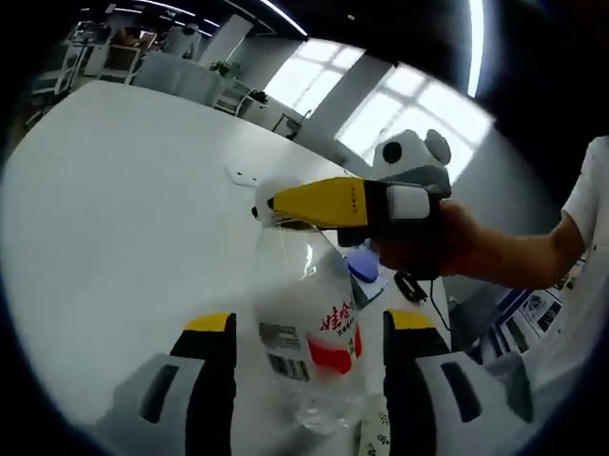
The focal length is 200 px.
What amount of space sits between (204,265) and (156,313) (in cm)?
7.1

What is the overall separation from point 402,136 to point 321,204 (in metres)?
0.14

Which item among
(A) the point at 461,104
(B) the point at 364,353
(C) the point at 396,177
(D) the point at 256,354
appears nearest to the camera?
(D) the point at 256,354

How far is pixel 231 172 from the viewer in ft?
1.13

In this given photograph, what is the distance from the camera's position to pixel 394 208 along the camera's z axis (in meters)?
0.11

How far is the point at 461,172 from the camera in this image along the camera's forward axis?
1865 mm

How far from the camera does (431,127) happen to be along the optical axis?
6.733 ft

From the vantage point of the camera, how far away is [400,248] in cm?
16.8

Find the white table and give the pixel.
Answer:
[114,209]

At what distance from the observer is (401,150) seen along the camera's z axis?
0.549ft

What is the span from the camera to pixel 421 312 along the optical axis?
1.305ft

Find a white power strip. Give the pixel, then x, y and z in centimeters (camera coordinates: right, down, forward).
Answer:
(243, 177), at (-12.7, -9.3, 35.8)

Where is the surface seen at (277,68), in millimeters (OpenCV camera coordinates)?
(-743, -3585, 3492)

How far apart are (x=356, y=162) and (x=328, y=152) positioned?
45.8 centimetres

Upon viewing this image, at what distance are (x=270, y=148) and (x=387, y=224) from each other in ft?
2.09

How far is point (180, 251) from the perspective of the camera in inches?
6.27

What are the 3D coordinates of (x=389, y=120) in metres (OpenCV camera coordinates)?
(1.118, -1.484, 2.370)

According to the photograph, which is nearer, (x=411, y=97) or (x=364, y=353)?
(x=364, y=353)

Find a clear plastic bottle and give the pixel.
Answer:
(306, 332)

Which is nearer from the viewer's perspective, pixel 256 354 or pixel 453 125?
pixel 256 354
